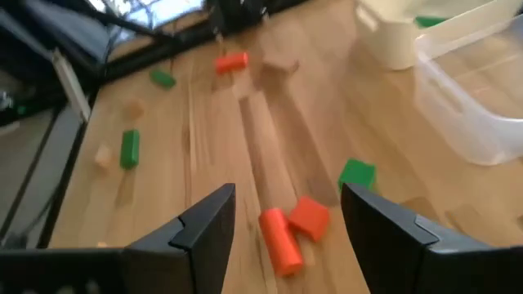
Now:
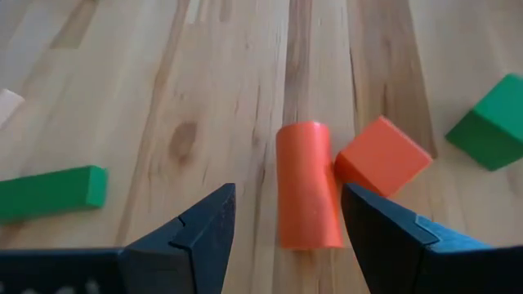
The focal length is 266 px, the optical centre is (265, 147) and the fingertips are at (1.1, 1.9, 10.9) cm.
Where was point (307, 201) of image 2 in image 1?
[280, 247]
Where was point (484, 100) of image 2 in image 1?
[343, 174]
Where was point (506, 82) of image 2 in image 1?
[351, 163]
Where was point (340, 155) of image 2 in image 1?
[289, 220]
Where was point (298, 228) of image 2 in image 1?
[280, 261]
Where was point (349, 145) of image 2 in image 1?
[292, 215]
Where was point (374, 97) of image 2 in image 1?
[304, 188]
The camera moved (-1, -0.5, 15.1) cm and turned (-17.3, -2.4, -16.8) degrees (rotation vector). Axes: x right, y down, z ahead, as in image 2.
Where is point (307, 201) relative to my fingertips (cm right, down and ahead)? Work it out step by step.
Match in image 1: (280, 247)
Lens distortion: small
Without the rotation = (280, 247) rotated by (17.3, 2.4, 16.8) degrees = (273, 165)
Parallax in y = 165 - 201 = -36 px
Pixels from centre = 165 - 147 = 18 px
Depth = (focal length * move down - pixels from centre * move ahead) / parallax = (266 * (-0.5) - 18 * 15.1) / (-36) = (-133 - 271.8) / (-36) = -404.8 / (-36) = 11.2 cm
Right of the camera = (x - centre x) * depth / focal length = (307 - 265) * 11.2 / 266 = 1.8 cm
Down from the camera = (y - centre y) * depth / focal length = (201 - 147) * 11.2 / 266 = 2.3 cm
From the fingertips = (right, down, depth) - fingertips = (1.8, 2.3, 11.2) - (1.1, 1.9, 10.9) = (0.7, 0.4, 0.3) cm
Would closing now pinch that exact spot? yes
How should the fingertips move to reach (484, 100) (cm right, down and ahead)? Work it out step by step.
Match in image 1: (343, 174)
Lens distortion: small
Without the rotation = (343, 174) rotated by (17.3, 2.4, 16.8) degrees = (356, 118)
Parallax in x = 356 - 484 = -128 px
Pixels from centre = 356 - 265 = 91 px
Depth = (focal length * move right - pixels from centre * move ahead) / parallax = (266 * (-1) - 91 * 15.1) / (-128) = (-266 - 1374.1) / (-128) = -1640.1 / (-128) = 12.8 cm
Right of the camera = (x - centre x) * depth / focal length = (484 - 265) * 12.8 / 266 = 10.5 cm
Down from the camera = (y - centre y) * depth / focal length = (100 - 147) * 12.8 / 266 = -2.3 cm
From the fingertips = (right, down, depth) - fingertips = (10.5, -2.3, 12.8) - (1.1, 1.9, 10.9) = (9.4, -4.2, 1.9) cm
Would closing now pinch that exact spot? no
